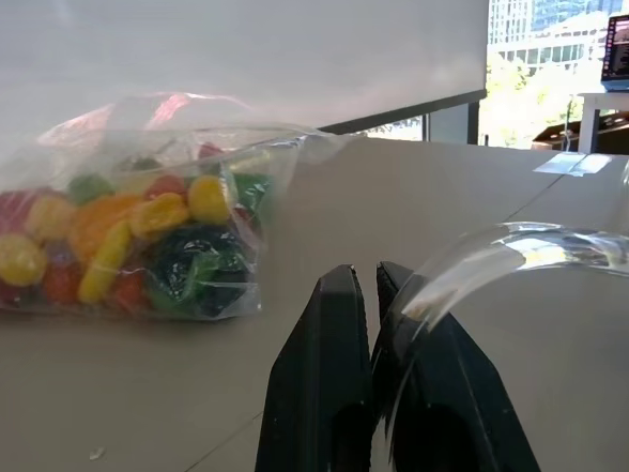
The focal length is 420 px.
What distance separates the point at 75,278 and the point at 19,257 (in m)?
0.038

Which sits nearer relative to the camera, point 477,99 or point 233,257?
point 233,257

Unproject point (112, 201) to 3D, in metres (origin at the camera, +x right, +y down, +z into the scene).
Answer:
(-0.130, -0.022, 0.274)

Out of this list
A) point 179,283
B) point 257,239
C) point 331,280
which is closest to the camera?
point 331,280

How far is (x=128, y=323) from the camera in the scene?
247 millimetres

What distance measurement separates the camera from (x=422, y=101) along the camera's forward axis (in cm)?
99.5

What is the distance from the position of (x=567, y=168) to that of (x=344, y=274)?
17.64 inches

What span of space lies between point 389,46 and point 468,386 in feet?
3.120

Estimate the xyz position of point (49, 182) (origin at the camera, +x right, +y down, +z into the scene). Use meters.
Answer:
(-0.189, -0.038, 0.302)

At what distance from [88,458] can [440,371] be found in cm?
15.7

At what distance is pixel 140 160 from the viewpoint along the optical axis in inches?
13.90

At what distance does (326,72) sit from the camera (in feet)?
2.736

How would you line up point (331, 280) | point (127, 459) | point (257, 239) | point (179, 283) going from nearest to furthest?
point (331, 280), point (127, 459), point (179, 283), point (257, 239)

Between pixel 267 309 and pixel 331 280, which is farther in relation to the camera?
pixel 267 309

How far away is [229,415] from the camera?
173mm

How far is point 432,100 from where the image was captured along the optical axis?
101.3 cm

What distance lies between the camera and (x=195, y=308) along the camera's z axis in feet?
0.739

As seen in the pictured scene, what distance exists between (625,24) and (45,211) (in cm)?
121.7

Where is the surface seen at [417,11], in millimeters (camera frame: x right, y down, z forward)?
(226, -492, 918)

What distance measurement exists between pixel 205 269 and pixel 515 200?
0.925 feet

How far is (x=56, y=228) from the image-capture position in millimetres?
258

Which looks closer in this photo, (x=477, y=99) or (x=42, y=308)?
(x=42, y=308)

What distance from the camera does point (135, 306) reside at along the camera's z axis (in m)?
0.240
